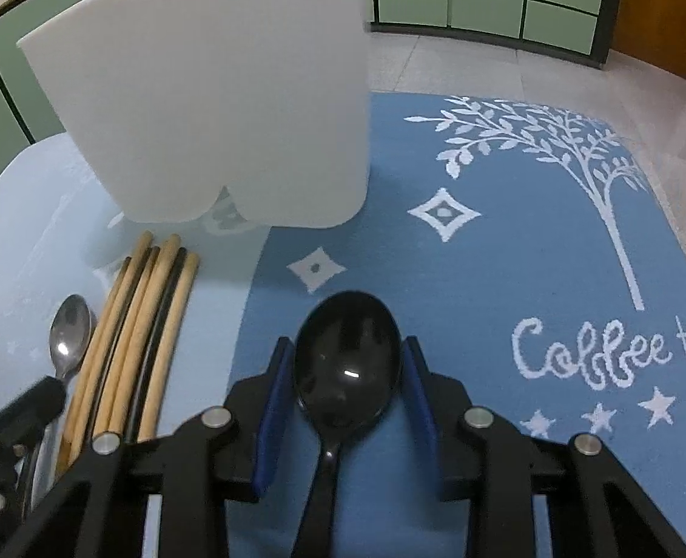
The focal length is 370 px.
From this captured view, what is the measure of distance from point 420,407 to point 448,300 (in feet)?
0.21

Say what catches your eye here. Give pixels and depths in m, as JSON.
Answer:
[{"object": "black spoon", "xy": [346, 353], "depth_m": 0.108}, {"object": "blue mat", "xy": [527, 286], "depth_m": 0.141}, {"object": "white holder", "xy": [219, 85], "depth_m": 0.108}]

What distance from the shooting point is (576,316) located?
130 mm

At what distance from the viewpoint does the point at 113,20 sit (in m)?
0.08

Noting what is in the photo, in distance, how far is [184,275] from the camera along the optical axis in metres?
0.15

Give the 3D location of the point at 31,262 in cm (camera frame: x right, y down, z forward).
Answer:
(-20.4, -0.7, 17.9)

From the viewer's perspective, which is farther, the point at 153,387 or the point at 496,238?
the point at 496,238

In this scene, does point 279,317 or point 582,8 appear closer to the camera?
point 279,317

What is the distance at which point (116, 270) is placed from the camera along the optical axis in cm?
16.8

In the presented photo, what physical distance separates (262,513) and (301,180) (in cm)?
12.4

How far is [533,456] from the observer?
0.07 metres

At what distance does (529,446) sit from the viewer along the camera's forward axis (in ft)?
0.21

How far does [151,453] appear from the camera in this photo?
0.07 meters

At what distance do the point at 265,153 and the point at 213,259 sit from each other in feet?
0.19

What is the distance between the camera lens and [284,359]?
10.9 cm

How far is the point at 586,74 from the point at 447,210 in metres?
1.82

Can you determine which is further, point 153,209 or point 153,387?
point 153,209

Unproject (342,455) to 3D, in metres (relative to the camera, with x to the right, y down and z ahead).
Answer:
(0.000, 0.058, 0.113)
